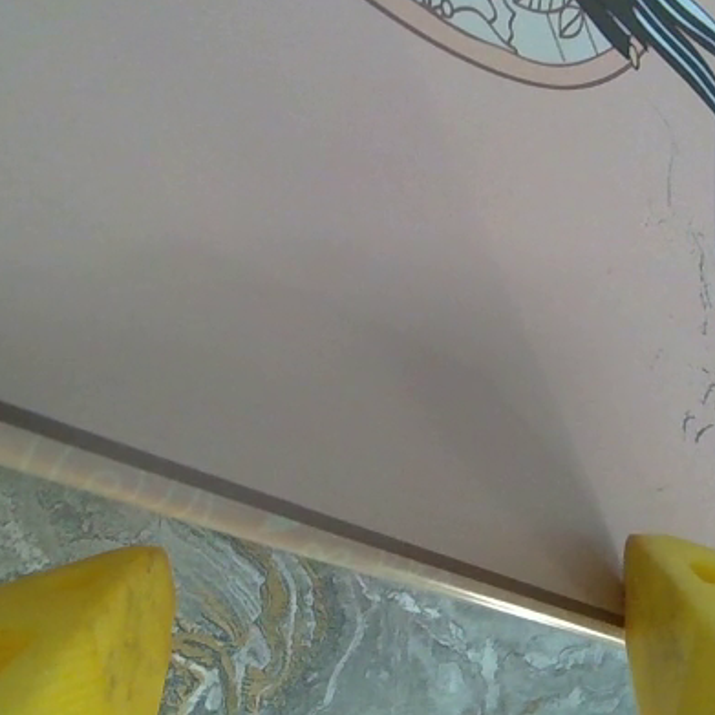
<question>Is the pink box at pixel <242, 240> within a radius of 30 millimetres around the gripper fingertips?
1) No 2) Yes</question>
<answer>1</answer>
